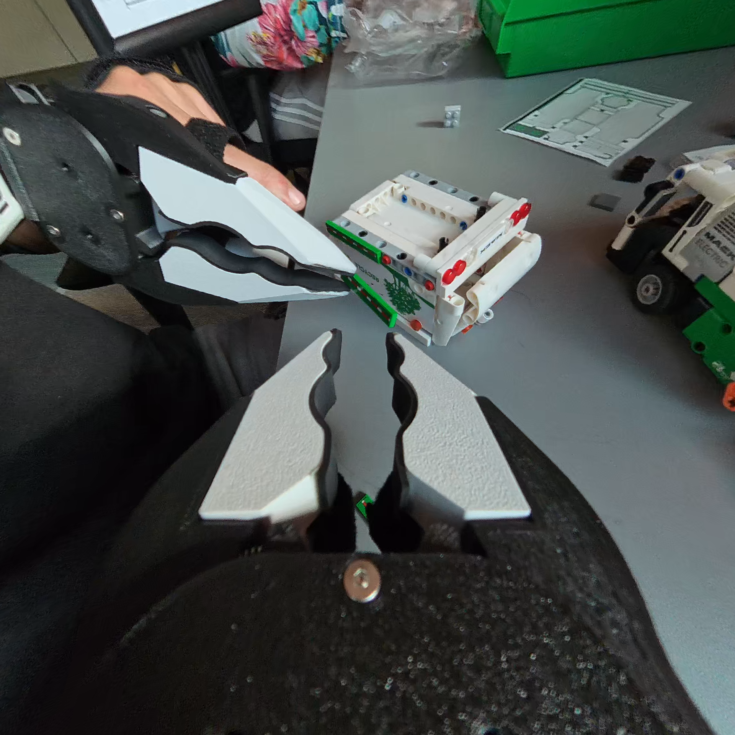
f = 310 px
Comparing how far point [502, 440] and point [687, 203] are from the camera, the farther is point [687, 203].
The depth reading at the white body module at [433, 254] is 17.0 cm.
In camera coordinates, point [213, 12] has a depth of 39.9 cm.
